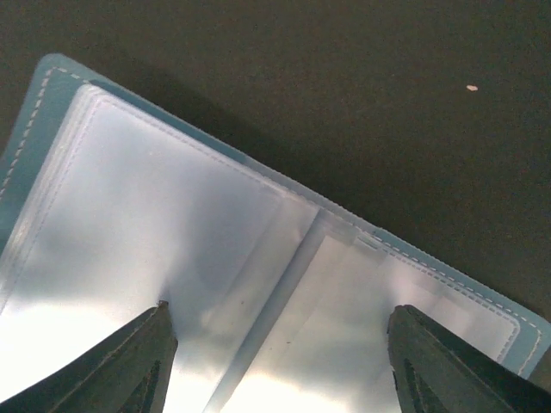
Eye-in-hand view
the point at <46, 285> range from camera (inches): 3.6
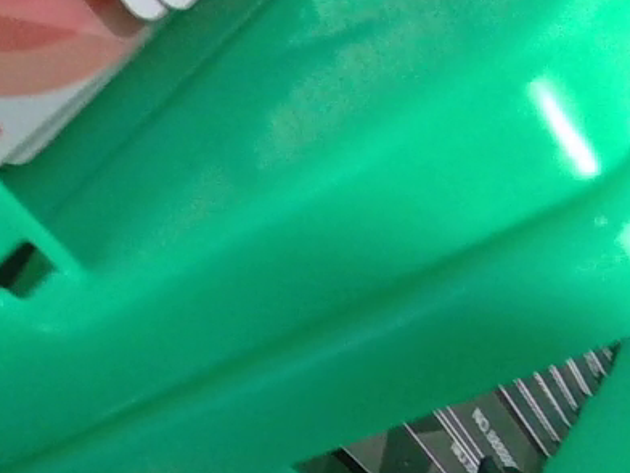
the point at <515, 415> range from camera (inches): 6.3
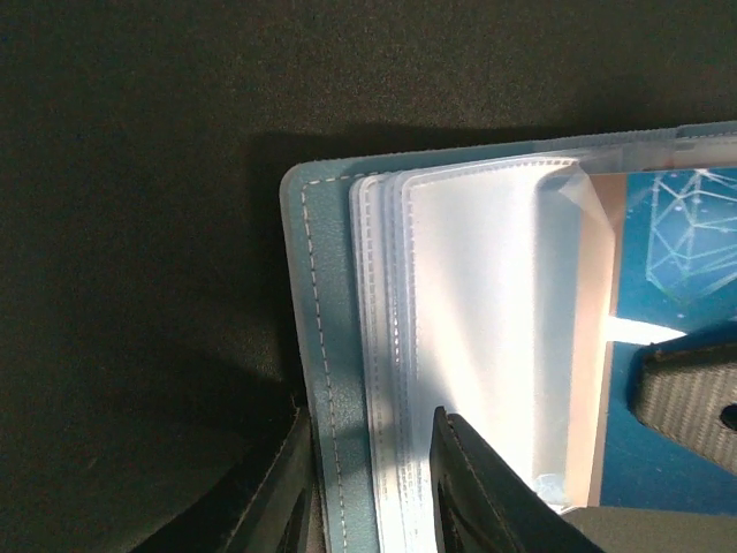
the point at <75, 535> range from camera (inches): 3.3
